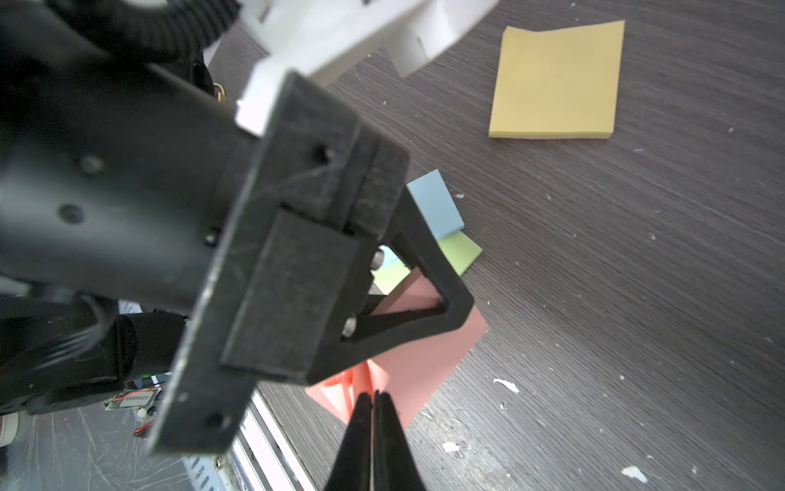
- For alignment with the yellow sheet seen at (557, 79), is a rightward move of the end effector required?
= Yes
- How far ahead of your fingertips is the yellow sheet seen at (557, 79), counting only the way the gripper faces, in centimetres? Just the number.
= 16.2
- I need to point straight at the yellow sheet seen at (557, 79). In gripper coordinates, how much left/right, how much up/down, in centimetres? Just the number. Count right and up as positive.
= [12.6, 10.1]
